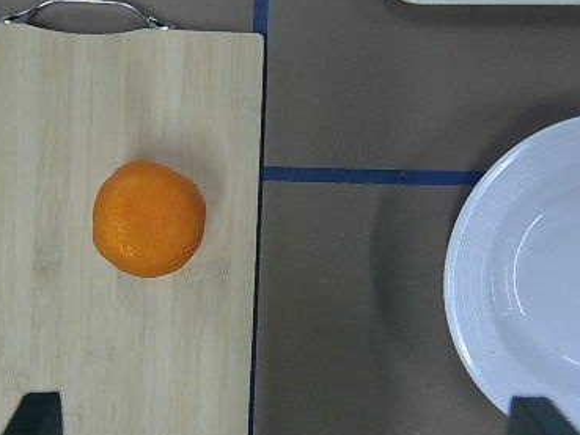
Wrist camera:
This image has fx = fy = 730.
1000 mm — is the spot at [552, 142] closer than that to the camera?
A) Yes
B) No
Answer: A
how far away is the spot at [455, 354] from the camera in this shot
A) 314 mm
B) 533 mm
Answer: B
Does the spot at [85, 261] fall at a range of less than 200 mm from the camera?
A) No
B) Yes
Answer: A
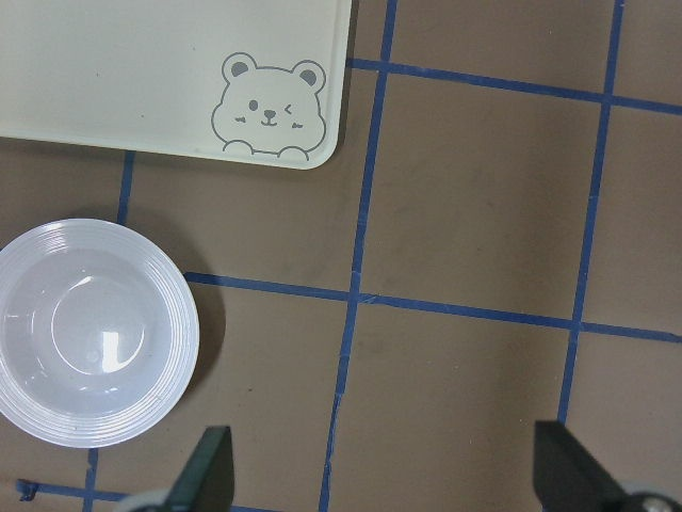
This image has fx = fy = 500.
230 mm — is the spot at [155, 351] closer than that to the camera?
A) No
B) Yes
Answer: A
how far away is the spot at [199, 414] from the camera in this shot
A) 1120 mm
B) 2424 mm
C) 518 mm
D) 5247 mm
Answer: C
Does the spot at [293, 189] fall at a range of less than 700 mm from the camera?
A) No
B) Yes
Answer: B
